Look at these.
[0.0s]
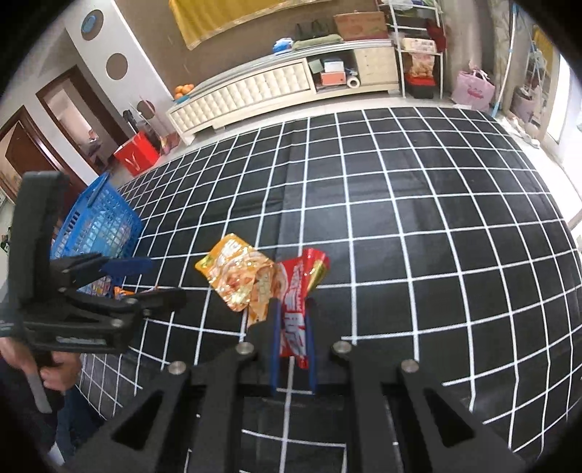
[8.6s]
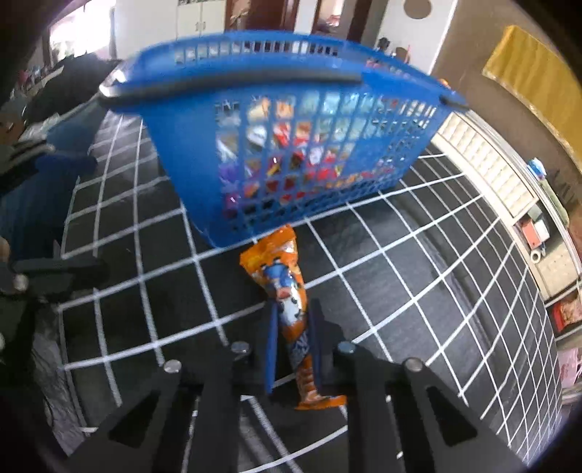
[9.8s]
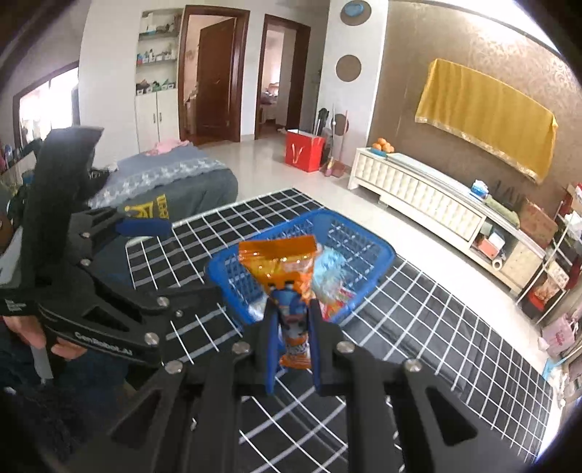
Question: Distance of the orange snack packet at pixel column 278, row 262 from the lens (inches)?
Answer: 3.5

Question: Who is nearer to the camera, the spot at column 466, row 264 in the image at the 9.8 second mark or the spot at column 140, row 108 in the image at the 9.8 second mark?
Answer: spot at column 466, row 264 in the image at the 9.8 second mark

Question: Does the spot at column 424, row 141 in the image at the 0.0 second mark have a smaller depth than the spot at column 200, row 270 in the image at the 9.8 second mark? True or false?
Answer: true

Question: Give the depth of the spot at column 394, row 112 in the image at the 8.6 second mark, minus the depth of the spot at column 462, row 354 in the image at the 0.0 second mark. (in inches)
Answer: -1.0

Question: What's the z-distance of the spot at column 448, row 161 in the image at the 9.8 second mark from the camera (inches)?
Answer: 54.6

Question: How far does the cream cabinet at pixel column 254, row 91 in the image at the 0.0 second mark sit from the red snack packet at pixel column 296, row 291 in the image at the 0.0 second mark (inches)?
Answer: 62.9

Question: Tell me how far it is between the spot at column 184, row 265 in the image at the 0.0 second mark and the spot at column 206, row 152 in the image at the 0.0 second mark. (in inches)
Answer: 11.3

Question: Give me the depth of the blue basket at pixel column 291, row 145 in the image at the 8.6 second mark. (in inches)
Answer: 4.0

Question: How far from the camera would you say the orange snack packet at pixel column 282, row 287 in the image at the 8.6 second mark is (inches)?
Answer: 4.4

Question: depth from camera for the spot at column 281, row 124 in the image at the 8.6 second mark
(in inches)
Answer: 3.4

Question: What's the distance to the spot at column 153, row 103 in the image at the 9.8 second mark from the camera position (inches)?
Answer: 68.6

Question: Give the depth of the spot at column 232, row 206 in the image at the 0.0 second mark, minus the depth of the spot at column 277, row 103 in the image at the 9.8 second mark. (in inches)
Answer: -127.3

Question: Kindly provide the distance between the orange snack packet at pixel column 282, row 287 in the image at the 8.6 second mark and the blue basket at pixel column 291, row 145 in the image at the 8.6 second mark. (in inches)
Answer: 2.8

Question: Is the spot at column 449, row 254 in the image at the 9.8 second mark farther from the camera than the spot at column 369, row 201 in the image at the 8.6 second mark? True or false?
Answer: true

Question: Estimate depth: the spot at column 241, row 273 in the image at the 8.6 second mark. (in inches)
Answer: 6.0

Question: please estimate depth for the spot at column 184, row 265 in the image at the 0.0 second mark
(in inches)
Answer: 10.9

